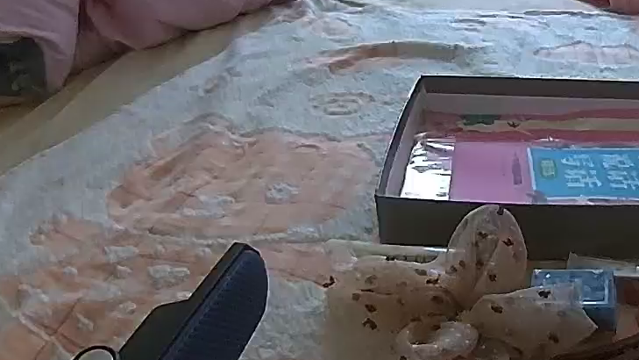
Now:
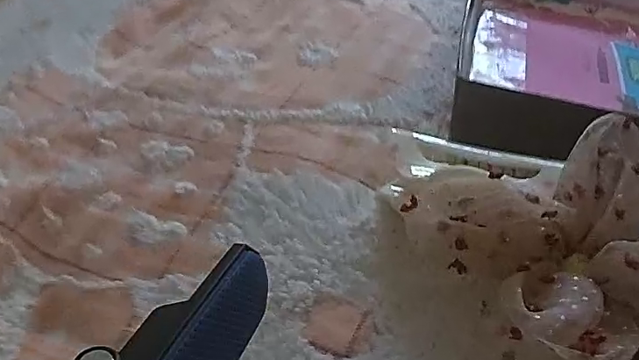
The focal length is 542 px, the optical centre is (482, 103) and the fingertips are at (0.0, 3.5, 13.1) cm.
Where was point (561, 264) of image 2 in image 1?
[452, 318]
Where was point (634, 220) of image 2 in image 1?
[507, 280]
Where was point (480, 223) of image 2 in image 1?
[383, 292]
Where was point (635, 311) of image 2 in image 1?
[509, 344]
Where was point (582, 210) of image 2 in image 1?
[464, 277]
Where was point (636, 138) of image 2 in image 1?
[508, 219]
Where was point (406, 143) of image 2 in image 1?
[341, 248]
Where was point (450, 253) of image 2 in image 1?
[363, 314]
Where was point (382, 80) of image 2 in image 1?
[331, 207]
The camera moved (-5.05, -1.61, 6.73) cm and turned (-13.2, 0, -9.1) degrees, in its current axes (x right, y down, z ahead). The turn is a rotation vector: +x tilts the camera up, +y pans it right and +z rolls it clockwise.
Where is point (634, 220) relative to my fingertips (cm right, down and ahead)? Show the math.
Same point in image 1: (507, 280)
Lens distortion: small
With the camera's turn undone = (507, 280) rotated by (13.2, 0, 9.1) degrees = (488, 151)
Parallax in x = 488 - 634 = -146 px
Pixels from centre = 488 - 482 = 6 px
Depth = (focal length * move right - pixels from centre * move ahead) / parallax = (542 * (-5.05) - 6 * 6.73) / (-146) = (-2737.1 - 40.38) / (-146) = -2777.48 / (-146) = 19.0 cm
Right of the camera: about 5.6 cm
Down from the camera: about 4.3 cm
Offset = (right, down, depth) - fingertips = (5.6, 4.3, 19.0) - (0.0, 3.5, 13.1) = (5.6, 0.8, 5.9) cm
Is that point where the fingertips would close? no
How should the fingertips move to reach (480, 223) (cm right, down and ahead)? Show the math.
Same point in image 1: (383, 292)
Lens distortion: too large to triangulate
Estimated depth: about 16.6 cm
Right of the camera = (x - centre x) * depth / focal length = (480 - 482) * 16.6 / 542 = -0.1 cm
Down from the camera = (y - centre y) * depth / focal length = (223 - 103) * 16.6 / 542 = 3.7 cm
Offset = (right, down, depth) - fingertips = (-0.1, 3.7, 16.6) - (0.0, 3.5, 13.1) = (-0.1, 0.2, 3.5) cm
Is that point where the fingertips would close? no
